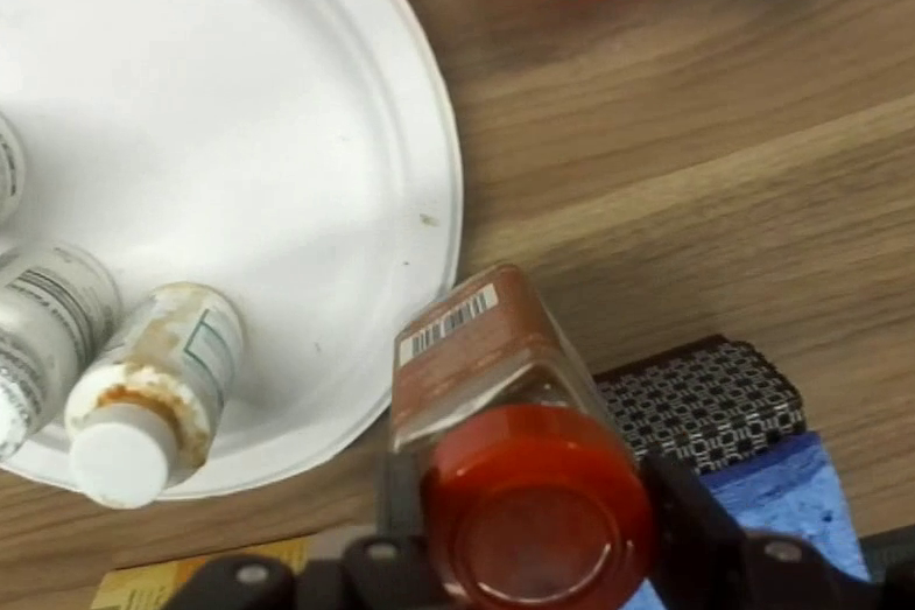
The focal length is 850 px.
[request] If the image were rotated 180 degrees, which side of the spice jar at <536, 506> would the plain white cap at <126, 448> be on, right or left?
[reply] Right
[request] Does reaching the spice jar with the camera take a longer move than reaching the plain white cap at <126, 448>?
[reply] No
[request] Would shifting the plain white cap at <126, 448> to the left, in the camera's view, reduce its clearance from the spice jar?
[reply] No
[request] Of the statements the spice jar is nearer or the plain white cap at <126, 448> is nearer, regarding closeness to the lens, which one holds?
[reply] The spice jar is nearer
